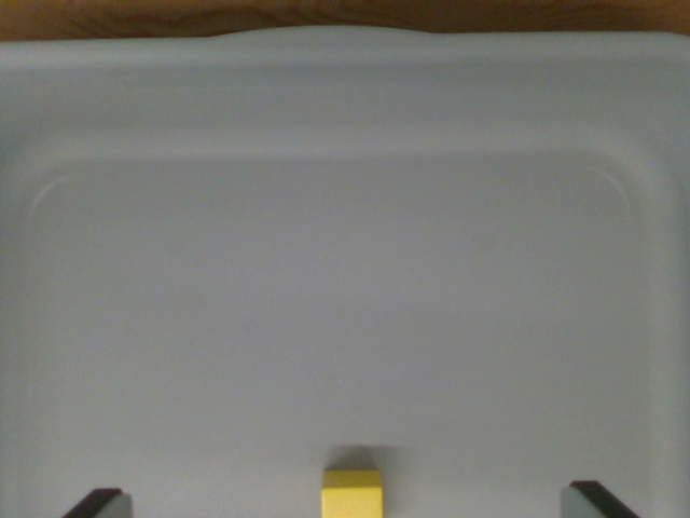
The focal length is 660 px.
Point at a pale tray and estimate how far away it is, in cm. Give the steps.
Location: (345, 270)
Edges: (344, 28), (344, 462)
Apparent size = 462 − 28 = 434 px
True size ≈ 32.8 cm
Distance = focal length × true size / apparent size = 660 × 32.8 / 434 = 49.9 cm
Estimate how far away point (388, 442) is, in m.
0.52
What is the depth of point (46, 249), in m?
0.53
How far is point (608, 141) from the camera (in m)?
0.53
